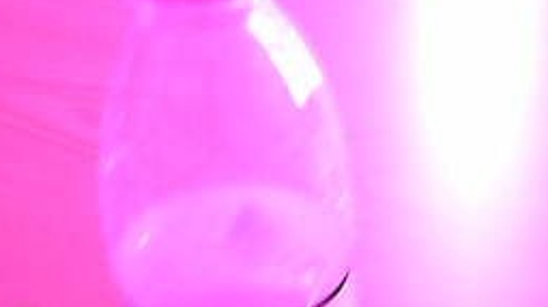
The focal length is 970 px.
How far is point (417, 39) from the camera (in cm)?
63.6
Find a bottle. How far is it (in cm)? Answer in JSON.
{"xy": [224, 194], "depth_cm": 22.2}
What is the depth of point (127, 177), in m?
0.229
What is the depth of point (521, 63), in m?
0.601
